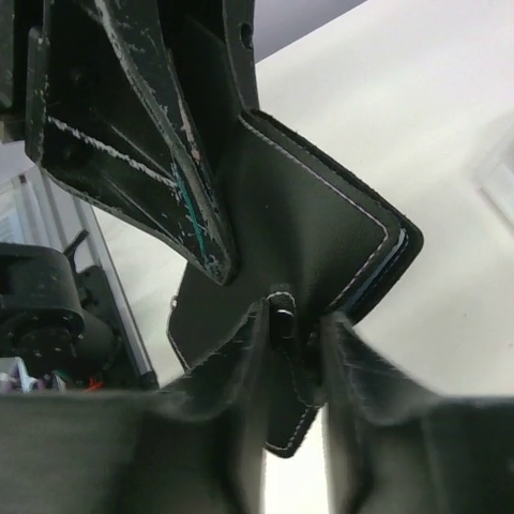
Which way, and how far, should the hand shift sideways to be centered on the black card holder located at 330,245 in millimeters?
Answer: right: 10
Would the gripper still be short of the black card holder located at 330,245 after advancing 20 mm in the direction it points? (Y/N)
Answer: N
